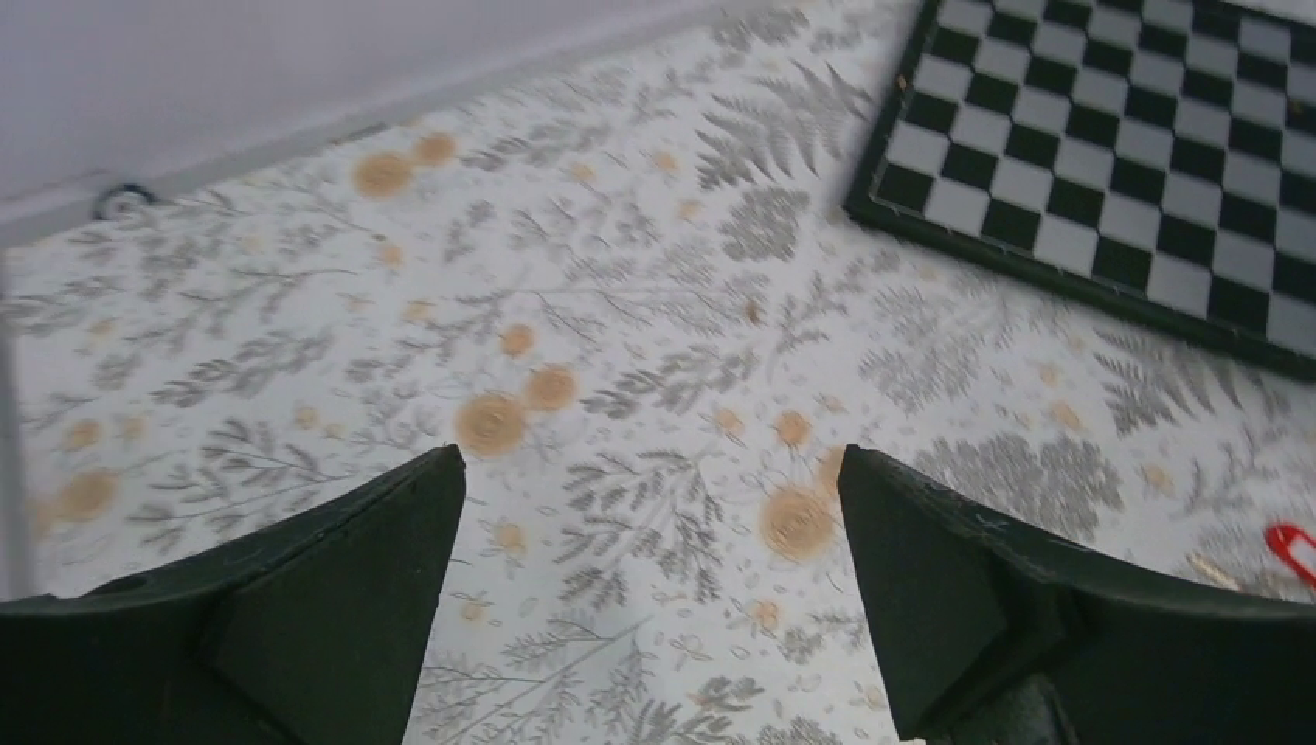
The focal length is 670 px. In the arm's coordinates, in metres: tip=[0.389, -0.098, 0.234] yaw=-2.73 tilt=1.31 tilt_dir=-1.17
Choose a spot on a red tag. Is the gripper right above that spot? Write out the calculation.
Red tag: at (1281, 539)
Spot straight below the gripper: (649, 594)
Offset right in the image ≈ 0.353 m
Offset up in the image ≈ 0.028 m
Image right, in the arm's axes = (cos(yaw), sin(yaw)) = (cos(-2.73), sin(-2.73)) = (-0.916, -0.400)
Image up, in the arm's axes = (-sin(yaw), cos(yaw)) = (0.400, -0.916)
Move = offset right * image right + offset up * image up = 0.353 * (-0.916, -0.400) + 0.028 * (0.400, -0.916) = (-0.312, -0.167) m
New position = tip + move = (0.389, -0.098) + (-0.312, -0.167) = (0.077, -0.265) m
Length of the move = sqrt((-0.312)^2 + (-0.167)^2) = 0.354 m
Lined up (within 0.02 m)? 0.354 >= 0.02, so no
